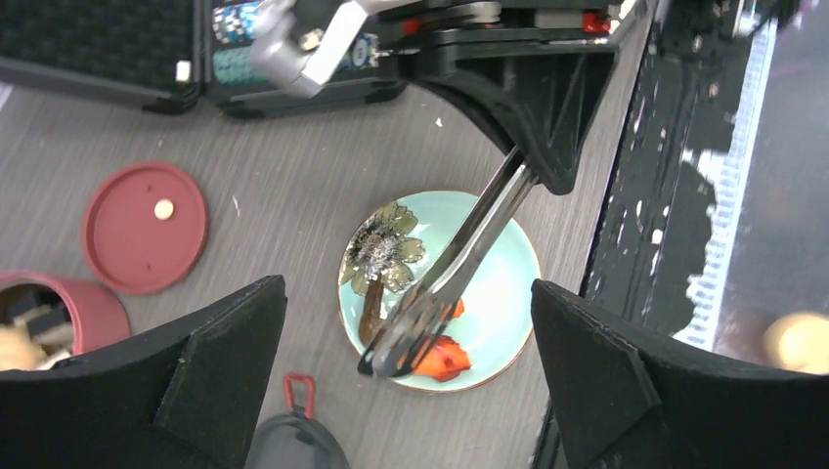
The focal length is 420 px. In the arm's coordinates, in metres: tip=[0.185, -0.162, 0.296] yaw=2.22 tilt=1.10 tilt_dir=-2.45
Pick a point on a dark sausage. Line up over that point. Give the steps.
Dark sausage: pixel (371, 315)
Spot straight below the gripper: (423, 303)
Error right in the picture ≈ -0.064 m
Error up in the picture ≈ 0.002 m
Picture right, in the arm's axes = (cos(yaw), sin(yaw)) = (cos(2.22), sin(2.22)) = (-0.605, 0.797)
Picture up, in the arm's axes = (-sin(yaw), cos(yaw)) = (-0.797, -0.605)
Move = error right × picture right + error up × picture up = -0.064 × (-0.605, 0.797) + 0.002 × (-0.797, -0.605) = (0.037, -0.052) m
New position = tip + move = (0.185, -0.162) + (0.037, -0.052) = (0.222, -0.214) m
Distance to move = √(0.037² + (-0.052)²) = 0.064 m
Lined up before the move (within 0.02 m)? 0.064 ≥ 0.02, so no
